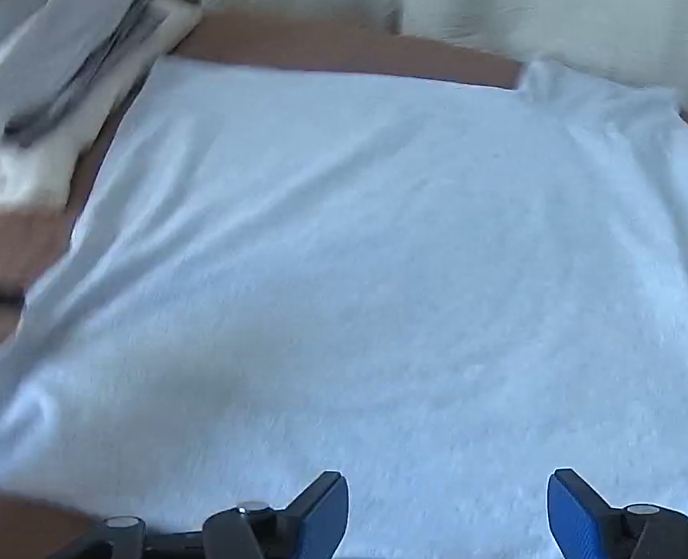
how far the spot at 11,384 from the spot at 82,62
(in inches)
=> I'd say 13.6 in.
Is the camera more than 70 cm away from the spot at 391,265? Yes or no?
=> no
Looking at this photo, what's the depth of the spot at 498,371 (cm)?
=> Approximately 41.2 cm.
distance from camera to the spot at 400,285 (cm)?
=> Approximately 45.9 cm.
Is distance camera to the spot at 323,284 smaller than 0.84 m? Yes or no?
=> yes
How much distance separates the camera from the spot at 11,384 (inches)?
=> Somewhere near 16.5 in.
